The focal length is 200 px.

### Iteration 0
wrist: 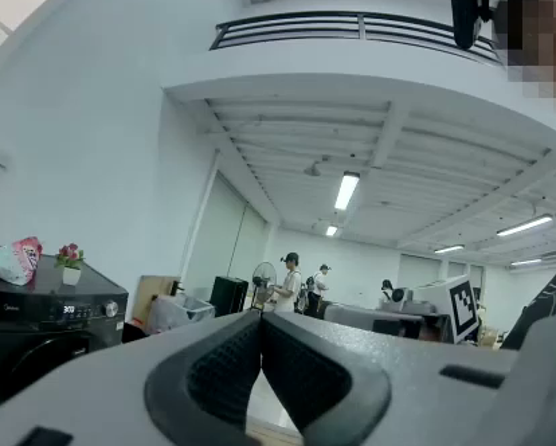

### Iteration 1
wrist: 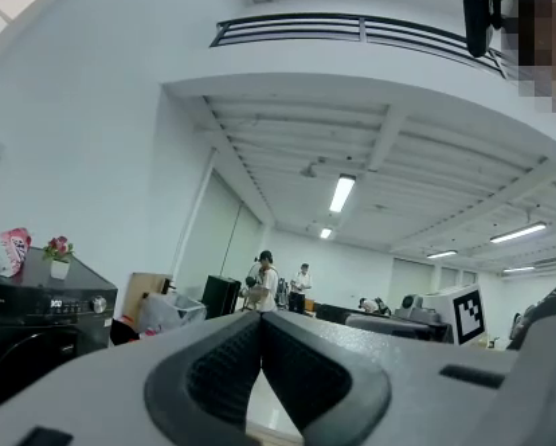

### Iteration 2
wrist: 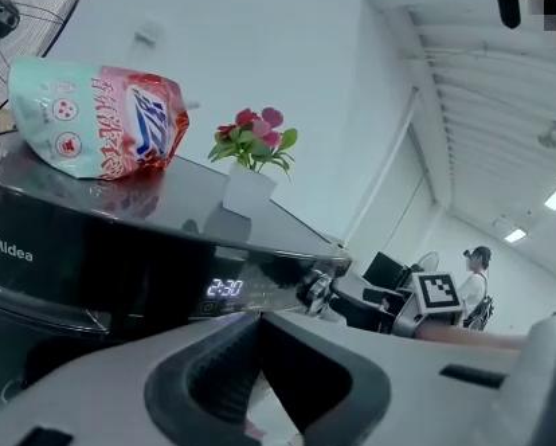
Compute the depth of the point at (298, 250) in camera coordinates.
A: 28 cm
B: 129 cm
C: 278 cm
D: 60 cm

A

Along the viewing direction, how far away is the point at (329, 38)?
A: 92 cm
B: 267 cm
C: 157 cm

A

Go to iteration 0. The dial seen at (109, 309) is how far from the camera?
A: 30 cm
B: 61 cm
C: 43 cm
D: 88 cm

B

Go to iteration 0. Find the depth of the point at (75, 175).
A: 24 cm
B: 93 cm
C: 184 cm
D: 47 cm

B

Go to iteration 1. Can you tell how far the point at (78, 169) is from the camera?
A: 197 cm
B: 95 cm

B

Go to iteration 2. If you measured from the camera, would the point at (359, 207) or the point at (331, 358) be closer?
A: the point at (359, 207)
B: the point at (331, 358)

B

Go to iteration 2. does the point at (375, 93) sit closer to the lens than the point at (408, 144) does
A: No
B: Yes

B

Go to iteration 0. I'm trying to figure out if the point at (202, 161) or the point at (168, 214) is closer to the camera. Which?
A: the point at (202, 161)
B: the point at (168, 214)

B

